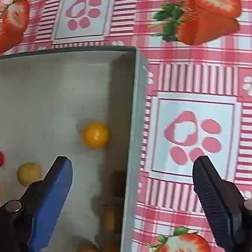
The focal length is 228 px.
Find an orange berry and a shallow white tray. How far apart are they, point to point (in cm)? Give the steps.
Orange berry: at (96, 134), depth ≈ 18.6 cm
Shallow white tray: at (137, 109), depth ≈ 17.2 cm
Difference across the image ≈ 4.0 cm
Depth difference = 18.6 - 17.2 = 1.4 cm
Distance = √(difference across the image² + depth difference²) = √(4.0² + 1.4²) = 4.2 cm
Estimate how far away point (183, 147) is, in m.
0.180
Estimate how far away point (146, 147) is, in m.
0.193
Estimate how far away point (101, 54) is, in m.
0.194
